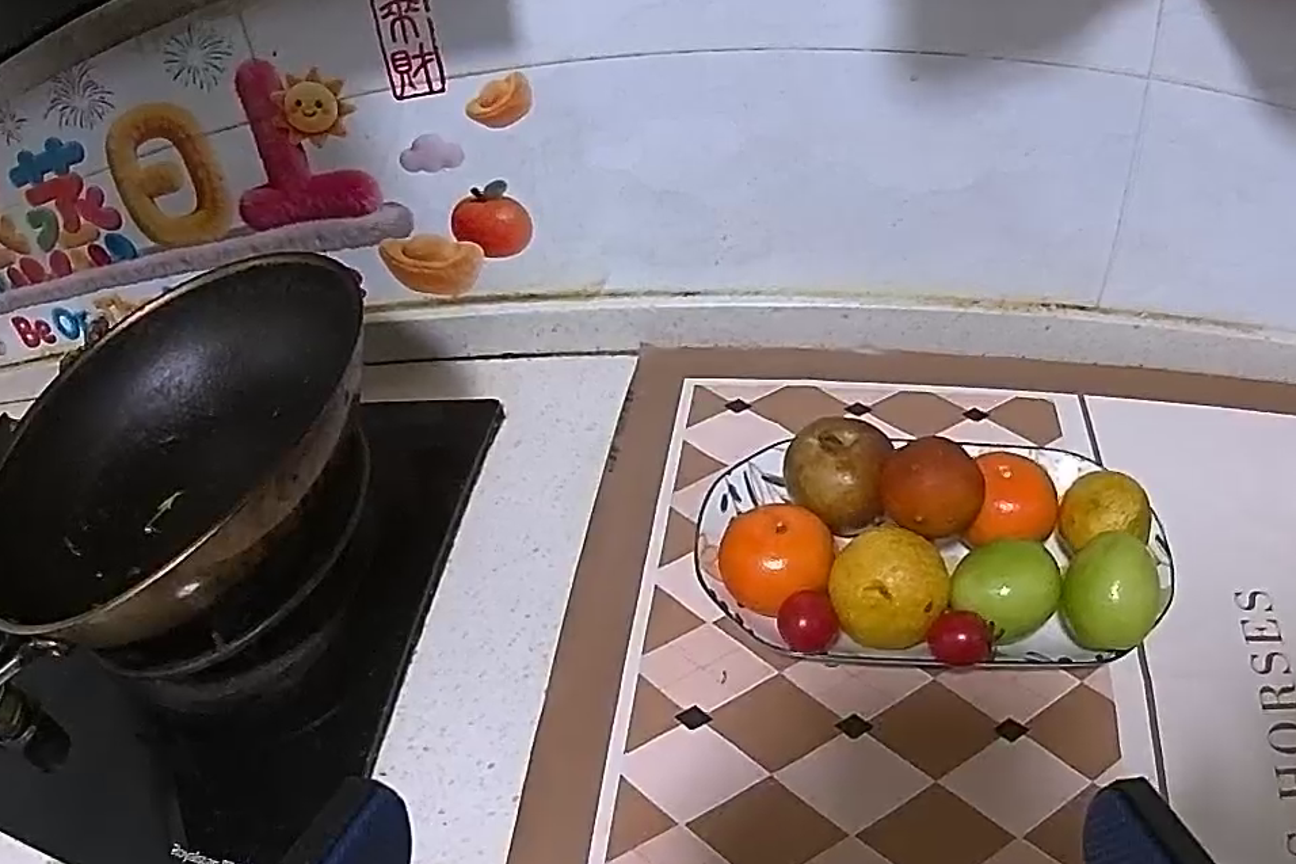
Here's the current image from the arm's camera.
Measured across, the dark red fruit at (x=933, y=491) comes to 5.5cm.
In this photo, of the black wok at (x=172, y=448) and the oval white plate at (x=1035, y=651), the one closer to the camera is the oval white plate.
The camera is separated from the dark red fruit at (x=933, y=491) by 41.6cm.
